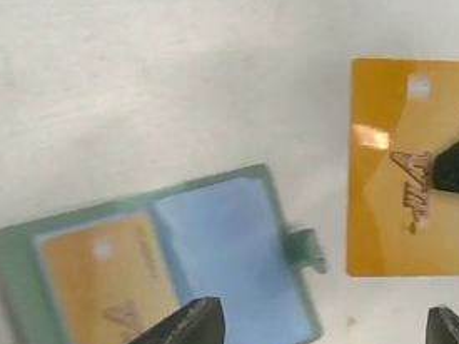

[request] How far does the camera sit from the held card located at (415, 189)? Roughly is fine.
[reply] 25 cm
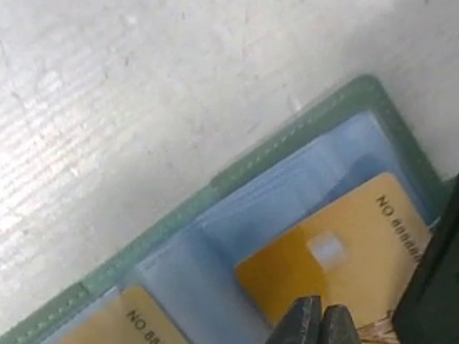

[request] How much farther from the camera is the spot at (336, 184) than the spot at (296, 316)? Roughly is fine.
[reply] 6 cm
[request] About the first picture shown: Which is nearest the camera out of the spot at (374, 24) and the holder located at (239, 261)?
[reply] The holder located at (239, 261)
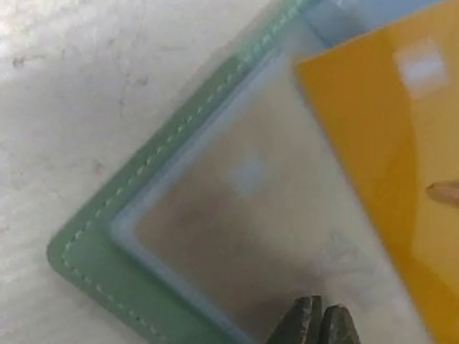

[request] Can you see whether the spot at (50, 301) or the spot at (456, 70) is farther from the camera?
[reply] The spot at (50, 301)
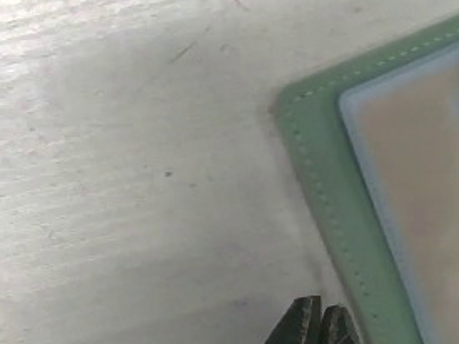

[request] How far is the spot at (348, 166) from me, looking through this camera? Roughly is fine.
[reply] 15 cm
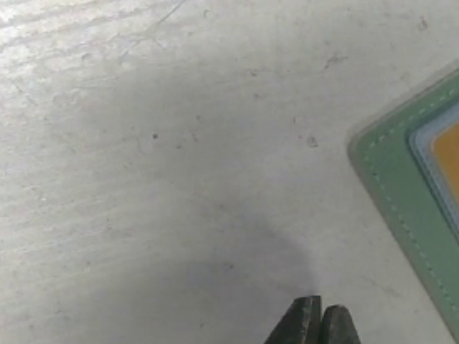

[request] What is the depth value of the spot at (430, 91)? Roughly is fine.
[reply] 16 cm
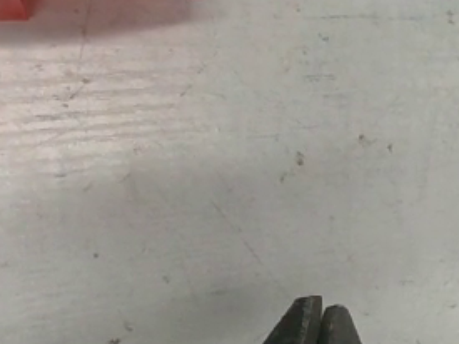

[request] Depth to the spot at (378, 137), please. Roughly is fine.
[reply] 23 cm
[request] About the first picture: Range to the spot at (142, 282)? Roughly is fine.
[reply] 31 cm
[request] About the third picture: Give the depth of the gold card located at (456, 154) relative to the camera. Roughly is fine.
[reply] 13 cm
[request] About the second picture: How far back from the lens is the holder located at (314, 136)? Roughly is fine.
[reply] 19 cm
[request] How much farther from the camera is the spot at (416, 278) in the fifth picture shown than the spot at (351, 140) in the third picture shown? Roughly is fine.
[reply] 2 cm
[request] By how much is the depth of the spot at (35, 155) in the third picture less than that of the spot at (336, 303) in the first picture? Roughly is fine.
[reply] 25 cm
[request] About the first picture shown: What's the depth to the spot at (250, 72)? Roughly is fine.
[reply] 39 cm
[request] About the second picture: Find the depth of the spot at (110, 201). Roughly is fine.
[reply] 18 cm
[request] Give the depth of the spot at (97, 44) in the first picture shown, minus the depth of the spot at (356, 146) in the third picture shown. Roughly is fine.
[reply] 19 cm
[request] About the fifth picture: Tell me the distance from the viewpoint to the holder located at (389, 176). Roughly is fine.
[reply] 16 cm
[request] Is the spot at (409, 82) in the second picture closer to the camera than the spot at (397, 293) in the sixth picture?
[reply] Yes
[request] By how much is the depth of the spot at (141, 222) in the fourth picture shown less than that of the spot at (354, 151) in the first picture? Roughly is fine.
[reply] 10 cm
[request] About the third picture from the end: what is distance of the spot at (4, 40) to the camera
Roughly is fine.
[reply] 14 cm
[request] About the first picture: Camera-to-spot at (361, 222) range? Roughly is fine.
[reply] 25 cm
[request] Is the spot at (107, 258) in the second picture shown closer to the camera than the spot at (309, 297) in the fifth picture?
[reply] No
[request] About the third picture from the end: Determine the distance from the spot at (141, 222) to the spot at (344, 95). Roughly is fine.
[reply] 5 cm
